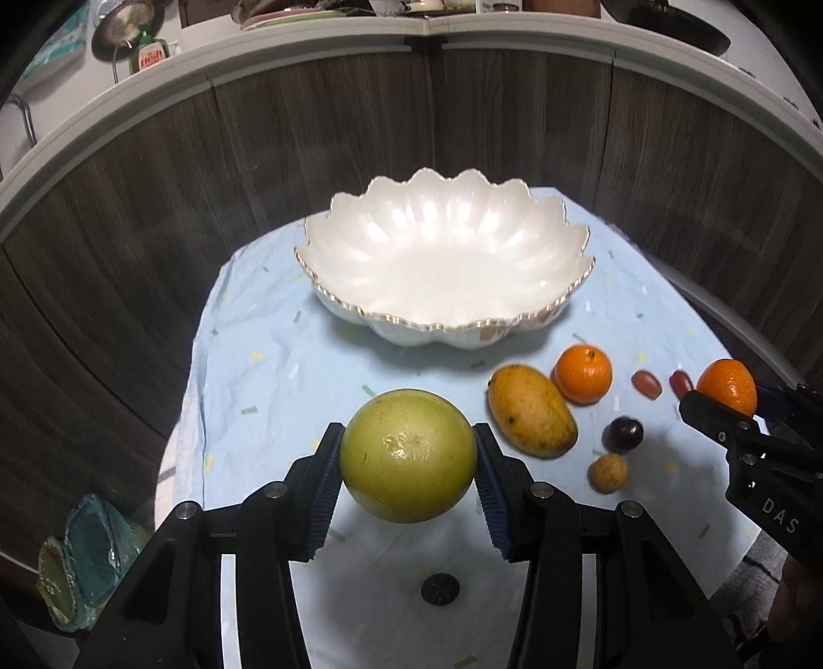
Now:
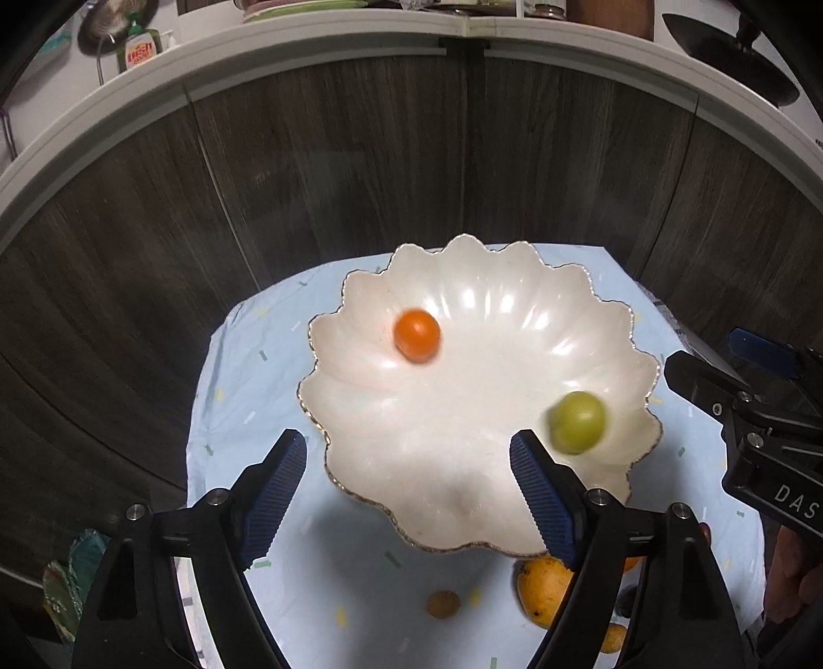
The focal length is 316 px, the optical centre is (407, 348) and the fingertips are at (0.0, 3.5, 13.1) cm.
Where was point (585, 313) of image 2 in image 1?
[527, 212]
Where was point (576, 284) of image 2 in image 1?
[517, 192]
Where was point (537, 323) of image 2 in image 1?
[490, 226]
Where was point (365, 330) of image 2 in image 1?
[348, 235]
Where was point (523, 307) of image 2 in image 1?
[478, 216]
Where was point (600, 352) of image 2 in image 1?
[542, 237]
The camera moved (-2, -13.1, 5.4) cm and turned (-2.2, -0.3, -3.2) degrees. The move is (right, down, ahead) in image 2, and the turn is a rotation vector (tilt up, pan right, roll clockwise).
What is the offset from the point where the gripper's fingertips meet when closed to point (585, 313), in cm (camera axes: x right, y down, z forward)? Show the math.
In image 1: (527, 212)
Lens distortion: too large to triangulate
Depth by eye ≈ 26.8 cm
Right of the camera ≈ 17.1 cm
Down from the camera ≈ -3.4 cm
Offset = (right, down, depth) − fingertips = (17.1, -3.4, 26.8) − (0.0, 3.5, 13.1) = (17.1, -6.9, 13.7) cm
Is that point where the fingertips would close? no
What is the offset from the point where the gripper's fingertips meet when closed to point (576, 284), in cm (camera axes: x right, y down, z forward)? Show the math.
In image 1: (517, 192)
Lens distortion: too large to triangulate
Depth by eye ≈ 27.1 cm
Right of the camera ≈ 16.5 cm
Down from the camera ≈ -6.3 cm
Offset = (right, down, depth) − fingertips = (16.5, -6.3, 27.1) − (0.0, 3.5, 13.1) = (16.5, -9.8, 14.0) cm
Is that point where the fingertips would close? no
